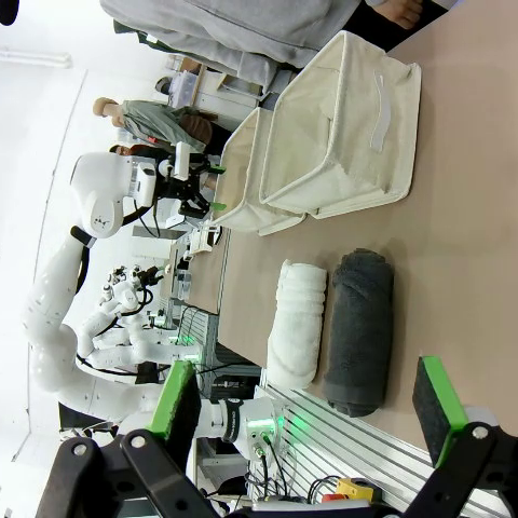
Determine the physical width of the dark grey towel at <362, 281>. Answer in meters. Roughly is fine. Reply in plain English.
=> The dark grey towel at <362, 281> is approximately 0.08 meters in width.
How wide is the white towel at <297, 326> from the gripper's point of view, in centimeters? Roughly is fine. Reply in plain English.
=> The breadth of the white towel at <297, 326> is about 8 centimeters.
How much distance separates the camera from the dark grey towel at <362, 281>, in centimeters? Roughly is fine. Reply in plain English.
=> The distance from the camera to the dark grey towel at <362, 281> is 48 centimeters.
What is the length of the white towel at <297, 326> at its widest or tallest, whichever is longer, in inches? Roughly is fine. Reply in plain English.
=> The true length of the white towel at <297, 326>, not its pixel size, is 8 inches.
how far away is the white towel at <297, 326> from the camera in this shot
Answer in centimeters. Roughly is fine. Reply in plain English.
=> The white towel at <297, 326> appears at a camera distance of 63 centimeters.
